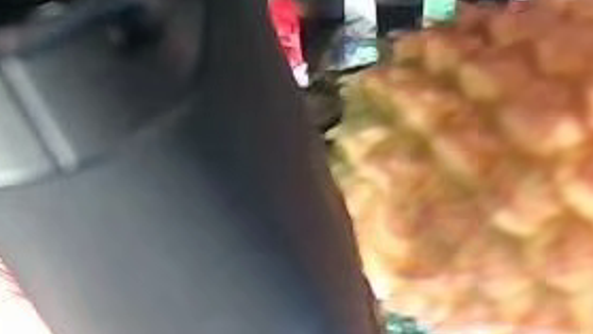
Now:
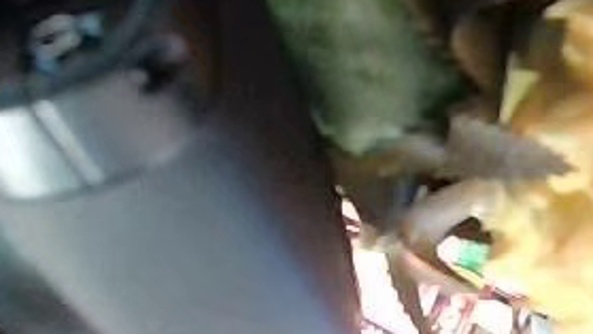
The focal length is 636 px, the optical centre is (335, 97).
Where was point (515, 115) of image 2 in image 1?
moved
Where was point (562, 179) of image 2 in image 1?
moved
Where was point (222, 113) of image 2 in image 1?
on the gripper
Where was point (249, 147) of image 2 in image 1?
on the gripper
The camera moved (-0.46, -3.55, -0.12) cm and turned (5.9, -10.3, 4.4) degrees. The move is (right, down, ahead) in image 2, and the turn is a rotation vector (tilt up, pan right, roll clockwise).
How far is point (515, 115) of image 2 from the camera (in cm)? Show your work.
Match in image 1: it moved, so can't triangulate
Estimated depth ≈ 9.3 cm
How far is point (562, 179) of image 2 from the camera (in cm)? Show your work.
Match in image 1: it moved, so can't triangulate
Estimated depth ≈ 9.2 cm
